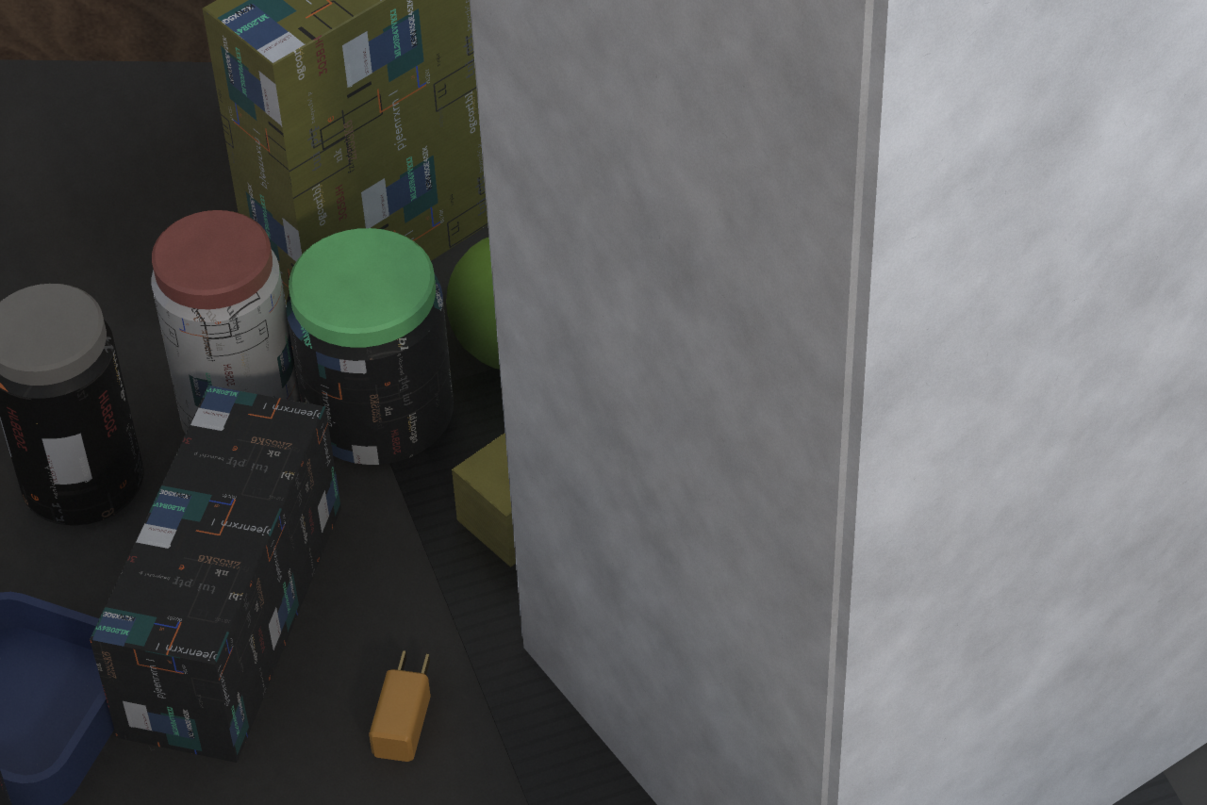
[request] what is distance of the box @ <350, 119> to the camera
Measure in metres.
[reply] approx. 1.58m
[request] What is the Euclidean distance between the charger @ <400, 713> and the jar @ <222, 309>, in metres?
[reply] approx. 0.24m
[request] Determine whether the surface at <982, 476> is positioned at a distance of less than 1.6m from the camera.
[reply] yep
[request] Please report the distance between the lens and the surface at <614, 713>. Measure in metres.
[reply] approx. 1.43m
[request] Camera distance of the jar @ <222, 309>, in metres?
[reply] approx. 1.51m
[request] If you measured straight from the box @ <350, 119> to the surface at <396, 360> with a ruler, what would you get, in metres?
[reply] approx. 0.15m
